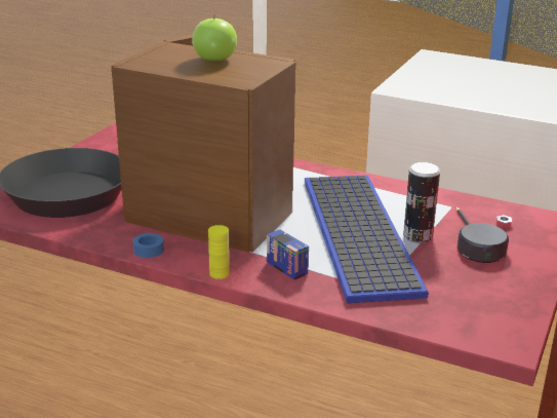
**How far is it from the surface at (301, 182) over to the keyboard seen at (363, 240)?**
around 0.29 meters

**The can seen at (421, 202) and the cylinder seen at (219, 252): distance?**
around 0.36 meters

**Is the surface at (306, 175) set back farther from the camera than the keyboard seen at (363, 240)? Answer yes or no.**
yes

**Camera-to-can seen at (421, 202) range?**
around 1.40 meters

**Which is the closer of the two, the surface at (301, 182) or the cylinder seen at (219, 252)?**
the cylinder seen at (219, 252)

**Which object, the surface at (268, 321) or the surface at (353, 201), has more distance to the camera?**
the surface at (268, 321)

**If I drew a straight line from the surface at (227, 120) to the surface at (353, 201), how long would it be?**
around 0.34 meters

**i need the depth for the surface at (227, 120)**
around 1.32 meters

